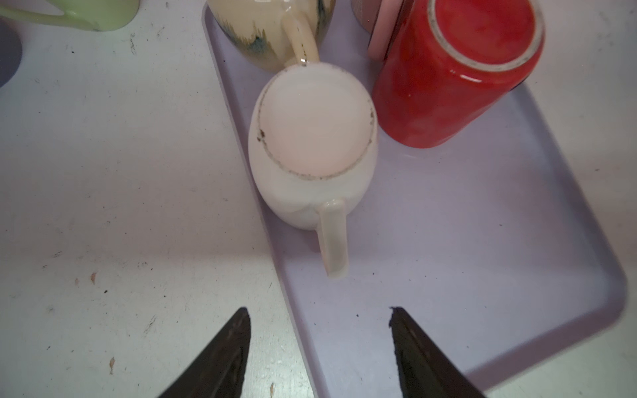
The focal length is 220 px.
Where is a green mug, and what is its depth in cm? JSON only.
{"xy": [87, 14], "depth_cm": 19.2}
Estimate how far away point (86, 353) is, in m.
0.169
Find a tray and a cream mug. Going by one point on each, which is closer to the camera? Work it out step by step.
Tray: at (478, 245), depth ≈ 19.3 cm
Cream mug: at (313, 137), depth ≈ 9.6 cm
Compare the depths: 9.6 < 19.3
Closer: cream mug
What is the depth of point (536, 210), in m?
0.201
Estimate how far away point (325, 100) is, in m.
0.099
